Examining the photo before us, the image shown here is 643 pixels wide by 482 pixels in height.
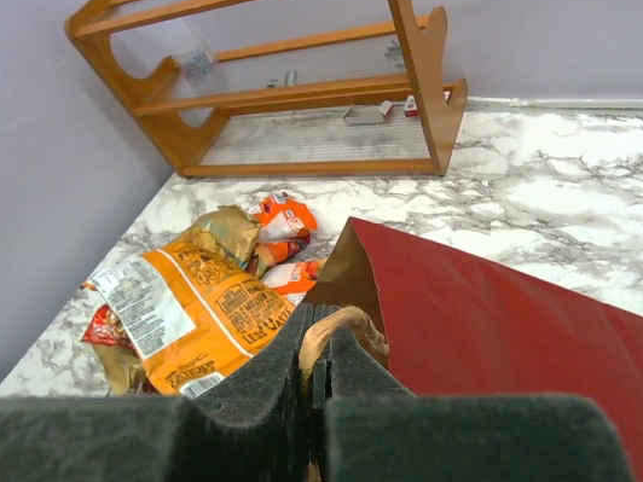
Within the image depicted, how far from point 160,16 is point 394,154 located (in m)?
0.365

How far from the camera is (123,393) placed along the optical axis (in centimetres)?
54.5

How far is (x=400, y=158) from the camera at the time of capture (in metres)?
0.711

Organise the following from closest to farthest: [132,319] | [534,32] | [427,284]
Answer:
[427,284] → [132,319] → [534,32]

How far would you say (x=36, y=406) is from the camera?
0.112ft

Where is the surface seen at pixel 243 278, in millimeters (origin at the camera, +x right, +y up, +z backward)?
(-90, -44, -555)

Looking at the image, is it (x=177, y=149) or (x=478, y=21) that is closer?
(x=478, y=21)

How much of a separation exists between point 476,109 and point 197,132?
0.501 meters

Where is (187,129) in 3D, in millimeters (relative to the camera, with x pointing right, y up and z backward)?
(-242, 202, -879)

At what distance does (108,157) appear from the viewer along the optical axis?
853 mm

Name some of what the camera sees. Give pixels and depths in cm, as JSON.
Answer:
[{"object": "paper bag", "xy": [493, 325], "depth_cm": 24.2}, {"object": "snacks", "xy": [209, 271], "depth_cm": 55.5}, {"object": "small orange-and-white packet", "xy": [284, 216], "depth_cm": 65.9}, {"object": "orange wooden rack", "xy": [418, 59], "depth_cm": 53.7}, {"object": "gold packet", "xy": [225, 231], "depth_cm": 64.6}, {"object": "pale wall", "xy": [34, 180], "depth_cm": 76.1}]

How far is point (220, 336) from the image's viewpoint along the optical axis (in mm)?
511

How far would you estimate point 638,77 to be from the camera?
1.986 ft

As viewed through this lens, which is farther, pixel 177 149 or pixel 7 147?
pixel 177 149

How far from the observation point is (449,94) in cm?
72.5

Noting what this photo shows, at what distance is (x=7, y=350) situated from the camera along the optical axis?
767mm

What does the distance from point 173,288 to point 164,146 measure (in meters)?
0.385

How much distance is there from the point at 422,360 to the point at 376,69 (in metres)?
0.486
